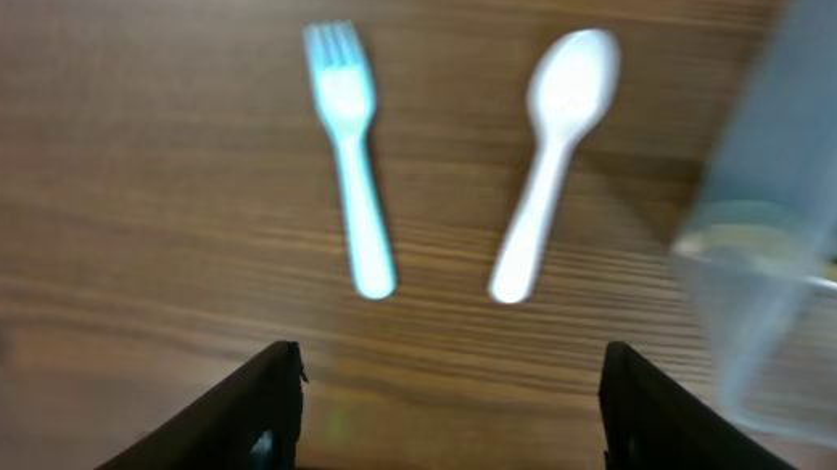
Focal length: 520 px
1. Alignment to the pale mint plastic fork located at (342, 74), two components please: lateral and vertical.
Left: 5.2 cm, then up: 1.0 cm
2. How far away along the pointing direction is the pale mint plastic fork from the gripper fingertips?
Around 16.7 cm
